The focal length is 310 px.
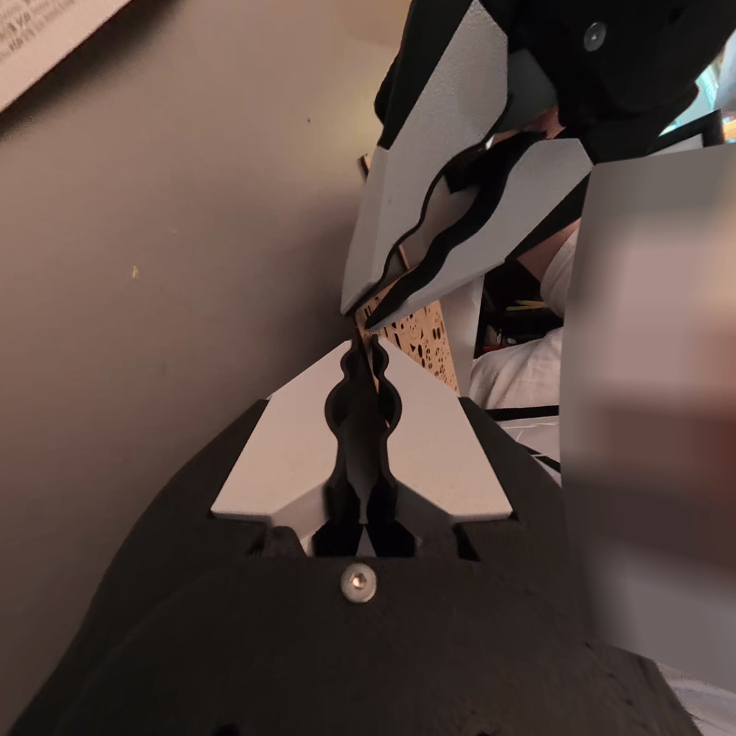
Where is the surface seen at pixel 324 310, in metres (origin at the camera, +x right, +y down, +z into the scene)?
(-0.024, -0.032, 0.172)

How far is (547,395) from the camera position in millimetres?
343

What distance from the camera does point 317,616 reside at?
4.6 centimetres

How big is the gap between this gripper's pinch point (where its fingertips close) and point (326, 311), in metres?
0.034

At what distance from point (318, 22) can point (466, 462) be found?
0.822 ft

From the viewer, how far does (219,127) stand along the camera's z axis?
126 mm

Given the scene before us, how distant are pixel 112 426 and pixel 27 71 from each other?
9.4cm

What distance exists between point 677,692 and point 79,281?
40.1 centimetres

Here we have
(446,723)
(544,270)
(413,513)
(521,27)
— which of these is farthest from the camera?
(544,270)

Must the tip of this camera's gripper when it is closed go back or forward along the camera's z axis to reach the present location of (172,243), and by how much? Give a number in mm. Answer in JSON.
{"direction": "back", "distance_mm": 42}

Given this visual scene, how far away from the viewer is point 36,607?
8.0 cm

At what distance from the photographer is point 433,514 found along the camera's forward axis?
65 mm

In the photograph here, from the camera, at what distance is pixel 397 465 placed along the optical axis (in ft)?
0.243

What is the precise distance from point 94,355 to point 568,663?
0.127 metres

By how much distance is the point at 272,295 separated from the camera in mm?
144

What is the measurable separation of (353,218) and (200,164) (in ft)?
0.313

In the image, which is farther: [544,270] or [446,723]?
[544,270]

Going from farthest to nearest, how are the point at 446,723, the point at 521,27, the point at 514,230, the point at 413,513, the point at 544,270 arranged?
1. the point at 544,270
2. the point at 514,230
3. the point at 521,27
4. the point at 413,513
5. the point at 446,723

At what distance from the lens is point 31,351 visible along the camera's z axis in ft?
0.268

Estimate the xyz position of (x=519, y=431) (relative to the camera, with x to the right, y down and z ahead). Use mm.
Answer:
(167, 70, 339)

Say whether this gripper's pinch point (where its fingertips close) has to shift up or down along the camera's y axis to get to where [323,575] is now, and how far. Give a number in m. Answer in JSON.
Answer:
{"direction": "down", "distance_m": 0.049}

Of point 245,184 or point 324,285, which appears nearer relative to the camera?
point 245,184

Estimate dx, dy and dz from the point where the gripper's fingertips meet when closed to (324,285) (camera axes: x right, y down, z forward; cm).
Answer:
(-2.4, -3.2, 2.0)

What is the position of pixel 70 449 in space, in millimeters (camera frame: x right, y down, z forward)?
(-83, 23, 87)

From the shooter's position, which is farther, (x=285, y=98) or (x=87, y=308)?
(x=285, y=98)

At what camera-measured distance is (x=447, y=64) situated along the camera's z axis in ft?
0.297

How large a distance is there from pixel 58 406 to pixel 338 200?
0.538 ft
